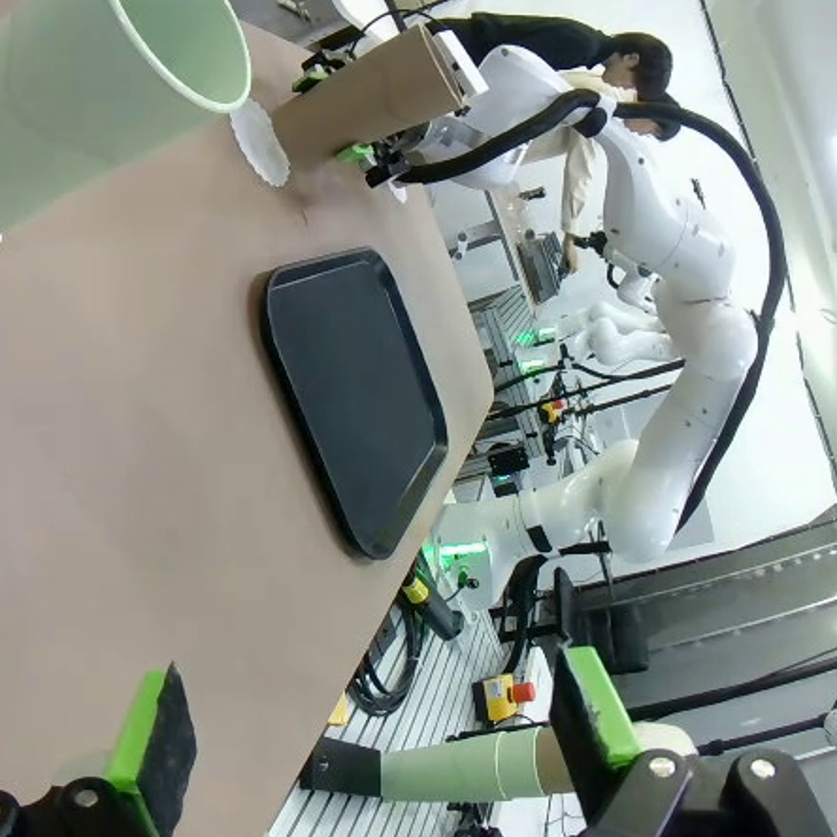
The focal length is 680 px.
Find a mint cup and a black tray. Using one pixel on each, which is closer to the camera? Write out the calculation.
Mint cup: pixel (98, 70), depth ≈ 17.2 cm
Black tray: pixel (338, 334), depth ≈ 70.0 cm
Compare the depths: 17.2 < 70.0
Closer: mint cup
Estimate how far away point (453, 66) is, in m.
0.54
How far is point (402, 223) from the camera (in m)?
1.14
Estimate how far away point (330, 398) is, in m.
0.63
